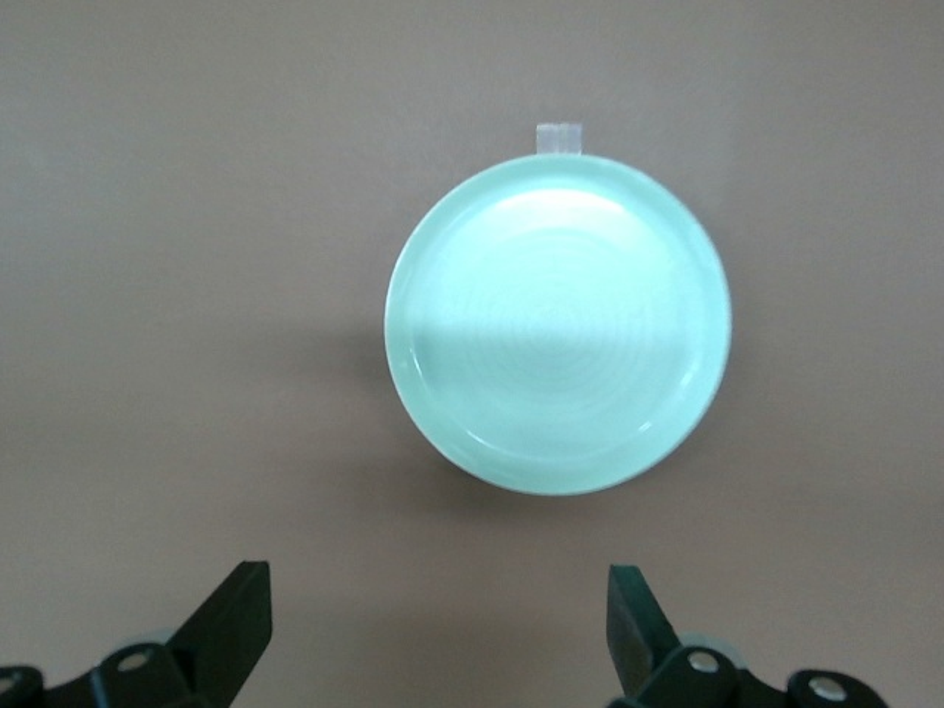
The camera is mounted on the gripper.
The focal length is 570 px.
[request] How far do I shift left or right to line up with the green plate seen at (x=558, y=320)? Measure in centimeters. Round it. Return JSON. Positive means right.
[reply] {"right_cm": 6}
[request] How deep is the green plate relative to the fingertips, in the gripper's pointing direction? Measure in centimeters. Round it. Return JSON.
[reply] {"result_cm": 16}
